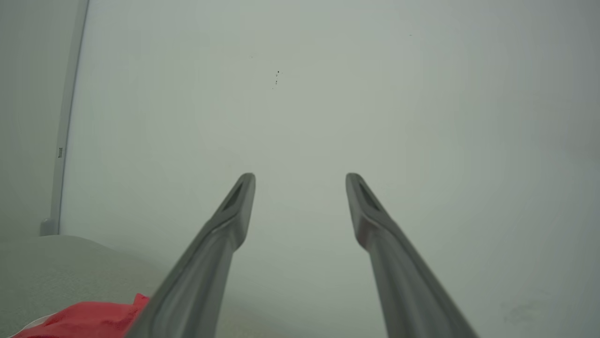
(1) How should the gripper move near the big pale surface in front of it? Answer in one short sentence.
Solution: Move slowly and keep the fingertips from scraping it.
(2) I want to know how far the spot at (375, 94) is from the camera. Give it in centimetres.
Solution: About 53.6 cm
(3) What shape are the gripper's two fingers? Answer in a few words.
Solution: long with rounded tips
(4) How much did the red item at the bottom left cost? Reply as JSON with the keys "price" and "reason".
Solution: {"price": null, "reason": "The photo doesn't show what it cost, so I can't tell."}
